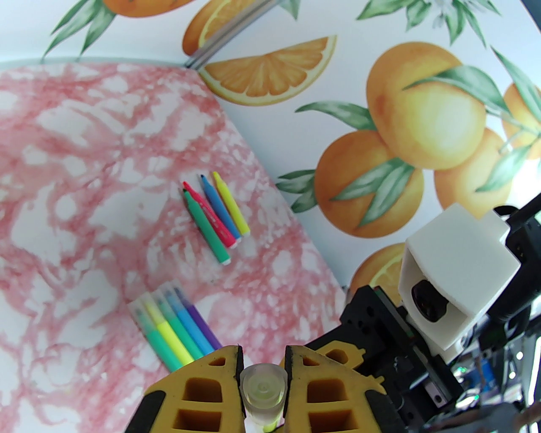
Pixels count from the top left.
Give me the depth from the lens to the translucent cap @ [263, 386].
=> Roughly 6.8 cm.
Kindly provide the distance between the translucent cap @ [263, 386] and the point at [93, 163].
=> 32.1 cm
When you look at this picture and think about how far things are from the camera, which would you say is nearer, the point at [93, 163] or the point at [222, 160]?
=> Closer: the point at [93, 163]
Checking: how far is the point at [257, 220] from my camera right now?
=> 53.3 cm or so.
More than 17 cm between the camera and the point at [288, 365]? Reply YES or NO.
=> NO.
